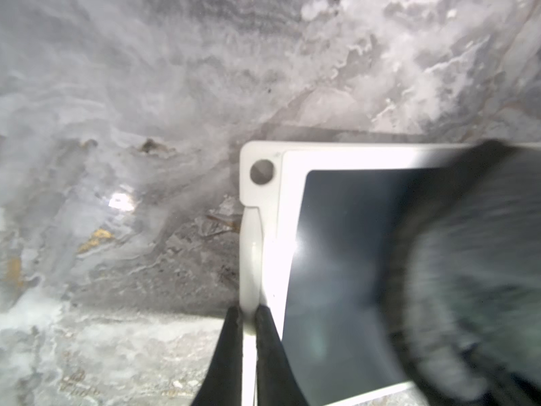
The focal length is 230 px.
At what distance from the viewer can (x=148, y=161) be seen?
6.1 cm

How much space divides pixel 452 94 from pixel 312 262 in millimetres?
72

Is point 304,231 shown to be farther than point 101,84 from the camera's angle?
Yes

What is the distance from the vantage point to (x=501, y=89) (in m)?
0.085

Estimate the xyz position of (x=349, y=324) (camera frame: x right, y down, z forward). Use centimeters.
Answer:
(3.6, 5.3, 11.2)

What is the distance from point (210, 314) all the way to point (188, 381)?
0.125 ft

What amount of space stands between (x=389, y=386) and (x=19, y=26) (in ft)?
0.713

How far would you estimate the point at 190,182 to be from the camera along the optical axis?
0.220ft

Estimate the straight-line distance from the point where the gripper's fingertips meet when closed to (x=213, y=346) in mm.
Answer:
20

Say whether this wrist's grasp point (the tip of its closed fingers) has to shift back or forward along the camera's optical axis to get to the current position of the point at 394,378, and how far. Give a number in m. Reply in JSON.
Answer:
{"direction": "forward", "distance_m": 0.052}

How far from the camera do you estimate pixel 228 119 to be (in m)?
0.063

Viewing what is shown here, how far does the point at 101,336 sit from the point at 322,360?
0.324 ft

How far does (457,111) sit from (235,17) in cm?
8.0

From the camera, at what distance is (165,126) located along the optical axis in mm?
59

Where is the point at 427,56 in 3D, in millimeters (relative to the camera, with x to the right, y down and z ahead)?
(48, -43, 73)

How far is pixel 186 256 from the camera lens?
0.256 feet

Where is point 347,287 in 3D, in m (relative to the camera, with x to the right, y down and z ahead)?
(0.032, 0.034, 0.102)

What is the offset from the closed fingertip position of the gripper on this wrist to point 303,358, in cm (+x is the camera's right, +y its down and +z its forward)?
(2.3, 2.1, 1.5)

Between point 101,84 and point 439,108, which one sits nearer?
point 101,84

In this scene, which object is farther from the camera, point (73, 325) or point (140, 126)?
point (73, 325)

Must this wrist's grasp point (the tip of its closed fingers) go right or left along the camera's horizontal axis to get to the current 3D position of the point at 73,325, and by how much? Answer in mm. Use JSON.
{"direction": "left", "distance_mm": 63}

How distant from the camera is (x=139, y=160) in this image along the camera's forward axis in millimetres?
61

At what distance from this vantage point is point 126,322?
3.27 inches

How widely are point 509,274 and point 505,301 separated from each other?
0.041ft

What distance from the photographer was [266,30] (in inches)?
2.25
